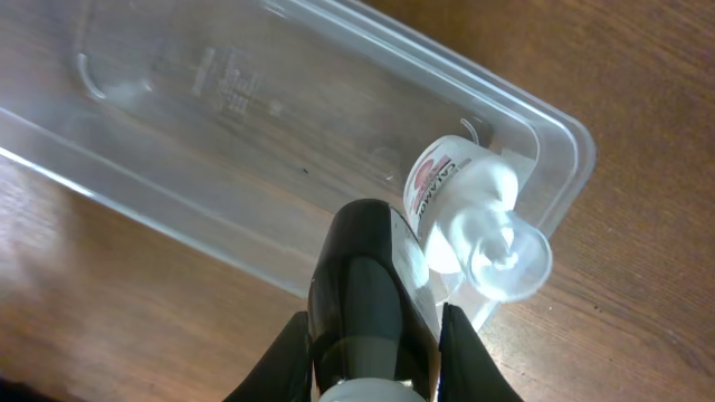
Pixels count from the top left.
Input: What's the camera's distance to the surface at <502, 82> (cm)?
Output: 24.3 centimetres.
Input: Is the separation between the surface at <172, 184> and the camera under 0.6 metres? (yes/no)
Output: yes
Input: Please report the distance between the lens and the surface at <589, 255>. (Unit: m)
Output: Roughly 0.272 metres.
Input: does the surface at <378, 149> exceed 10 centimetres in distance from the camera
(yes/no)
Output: yes
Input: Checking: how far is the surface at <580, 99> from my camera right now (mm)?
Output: 243 millimetres from the camera.
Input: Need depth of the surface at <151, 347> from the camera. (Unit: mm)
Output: 324 millimetres, roughly.
